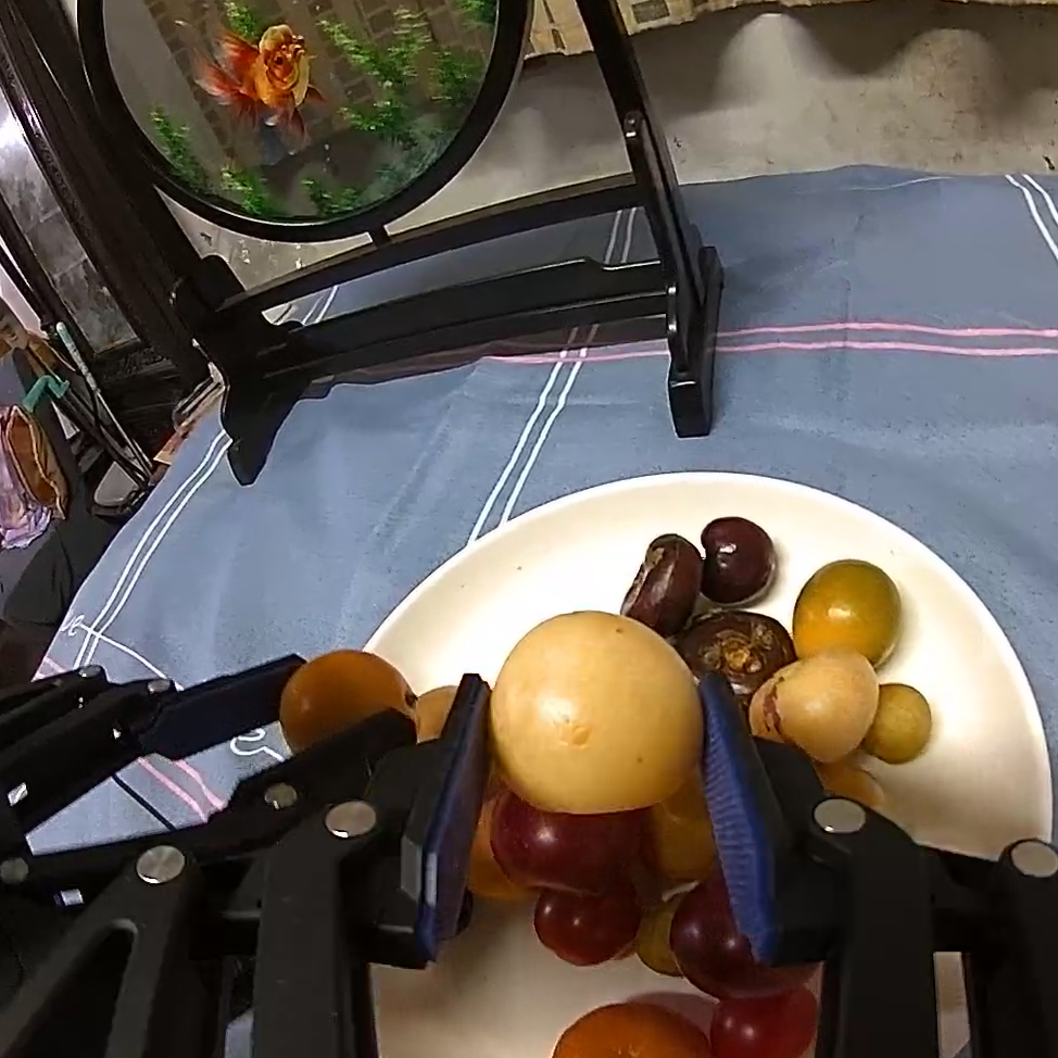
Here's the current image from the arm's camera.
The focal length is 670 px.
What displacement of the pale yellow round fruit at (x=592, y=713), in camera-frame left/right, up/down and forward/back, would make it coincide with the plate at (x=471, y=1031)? 41 millimetres to the left; 139 millimetres down; 68 millimetres forward
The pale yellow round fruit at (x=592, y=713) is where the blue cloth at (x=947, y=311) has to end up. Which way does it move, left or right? Left
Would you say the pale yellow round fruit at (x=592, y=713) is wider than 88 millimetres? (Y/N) N
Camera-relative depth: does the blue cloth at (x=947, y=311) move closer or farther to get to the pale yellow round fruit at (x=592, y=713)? Closer
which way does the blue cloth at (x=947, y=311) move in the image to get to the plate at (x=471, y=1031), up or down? Down
